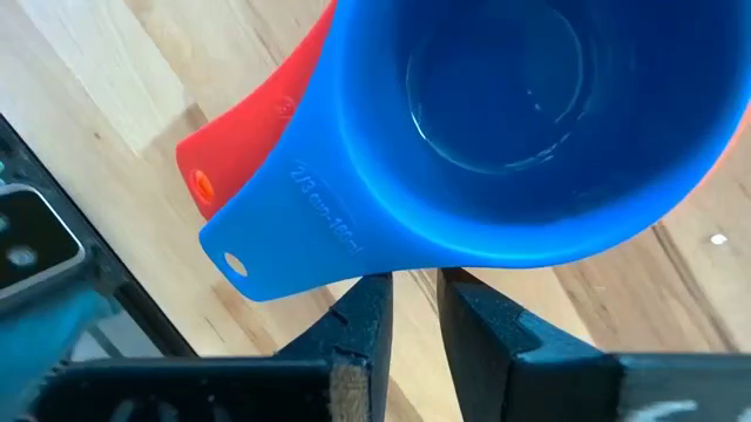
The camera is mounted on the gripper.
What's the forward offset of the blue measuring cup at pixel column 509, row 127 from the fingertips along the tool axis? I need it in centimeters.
Approximately 2.8 cm.

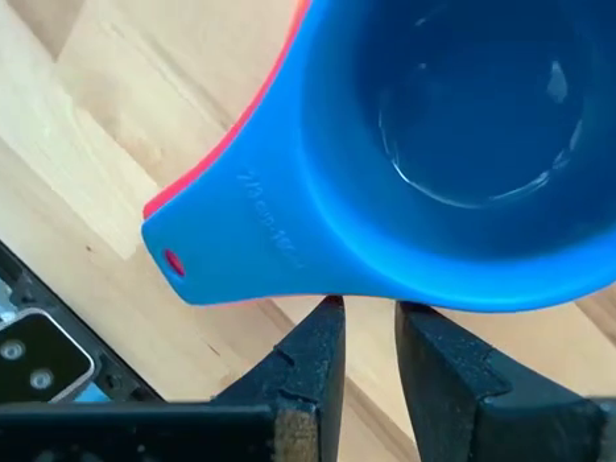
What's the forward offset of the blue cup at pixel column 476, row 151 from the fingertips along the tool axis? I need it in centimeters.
Approximately 2.6 cm.

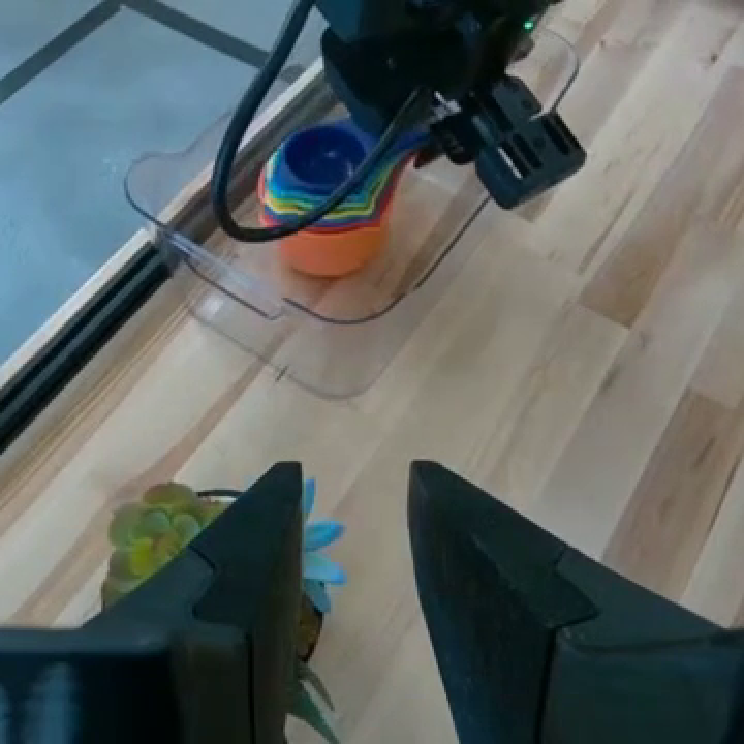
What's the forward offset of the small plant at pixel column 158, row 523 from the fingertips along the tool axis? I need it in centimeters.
Approximately 16.1 cm.

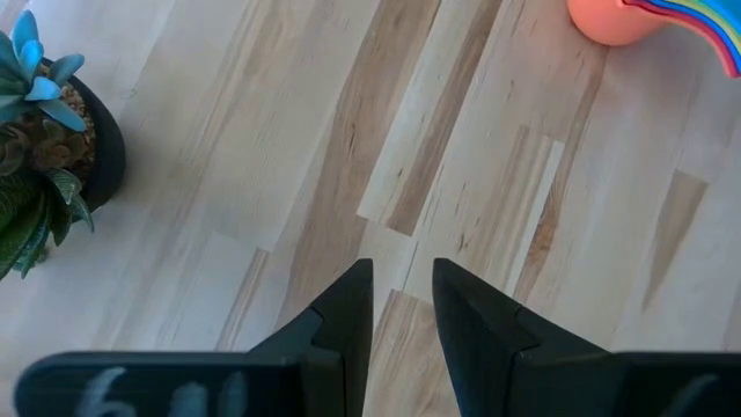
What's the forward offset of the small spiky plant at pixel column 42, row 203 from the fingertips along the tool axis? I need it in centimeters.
Approximately 7.1 cm.

